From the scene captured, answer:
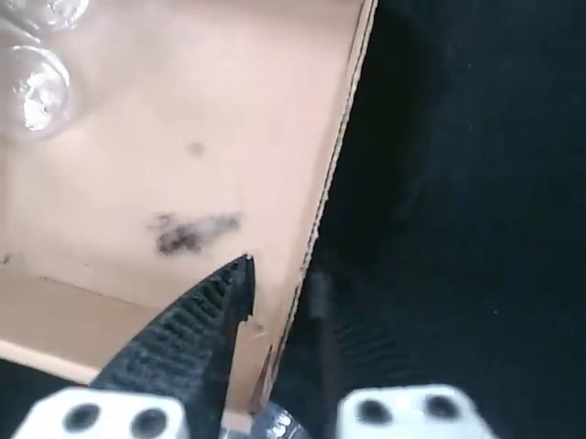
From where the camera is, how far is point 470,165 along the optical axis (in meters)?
0.162

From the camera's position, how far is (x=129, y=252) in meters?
0.168

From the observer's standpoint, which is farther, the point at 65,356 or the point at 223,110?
the point at 223,110

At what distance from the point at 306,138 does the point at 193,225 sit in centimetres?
5.6

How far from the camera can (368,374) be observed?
0.087 metres

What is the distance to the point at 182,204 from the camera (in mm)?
169

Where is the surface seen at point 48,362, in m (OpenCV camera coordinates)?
(-0.071, 0.044, 0.123)

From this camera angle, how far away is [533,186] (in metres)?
0.160

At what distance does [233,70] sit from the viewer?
16.5cm

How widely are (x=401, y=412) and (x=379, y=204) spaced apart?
0.100 metres

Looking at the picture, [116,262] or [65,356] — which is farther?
[116,262]

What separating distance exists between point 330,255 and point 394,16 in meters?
0.097

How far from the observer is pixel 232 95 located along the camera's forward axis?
16.5cm

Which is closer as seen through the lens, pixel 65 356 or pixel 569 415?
pixel 65 356

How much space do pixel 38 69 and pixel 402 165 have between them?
0.505 feet

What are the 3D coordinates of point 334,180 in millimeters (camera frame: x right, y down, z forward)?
(19, -14, 167)

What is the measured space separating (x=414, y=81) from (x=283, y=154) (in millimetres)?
58

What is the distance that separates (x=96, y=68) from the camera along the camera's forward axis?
17.0 cm

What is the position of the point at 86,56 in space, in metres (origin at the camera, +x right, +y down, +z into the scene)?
(-0.082, -0.064, 0.170)

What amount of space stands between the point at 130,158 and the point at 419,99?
11.8 centimetres

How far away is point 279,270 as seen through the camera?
6.38 inches
